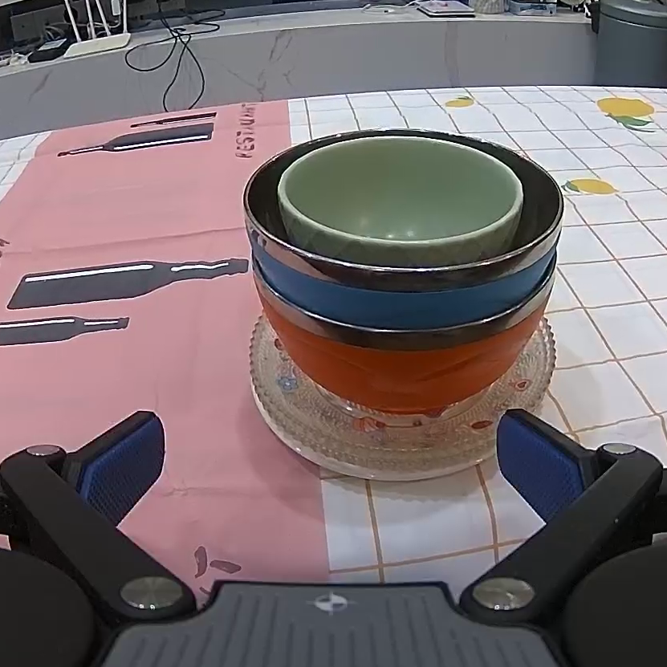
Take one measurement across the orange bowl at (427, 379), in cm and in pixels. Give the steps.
Physical span ≈ 9.1 cm
Edge pixels: (281, 342), (513, 363)
Span in pixels = √((513 − 281)² + (363 − 342)²) = 233 px
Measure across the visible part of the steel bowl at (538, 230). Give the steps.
Physical span ≈ 12.1 cm
Edge pixels: (244, 210), (563, 210)
Span in pixels = 563 − 244 = 319 px
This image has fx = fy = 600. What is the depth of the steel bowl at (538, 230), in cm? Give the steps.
Distance from the camera = focal length × physical span / span in pixels = 600 × 12.1 / 319 = 22.8 cm
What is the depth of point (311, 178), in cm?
25.2
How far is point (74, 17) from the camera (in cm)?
163.5
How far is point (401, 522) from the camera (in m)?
0.23
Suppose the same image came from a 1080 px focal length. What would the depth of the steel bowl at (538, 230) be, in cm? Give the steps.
Distance from the camera = focal length × physical span / span in pixels = 1080 × 12.1 / 319 = 41.0 cm
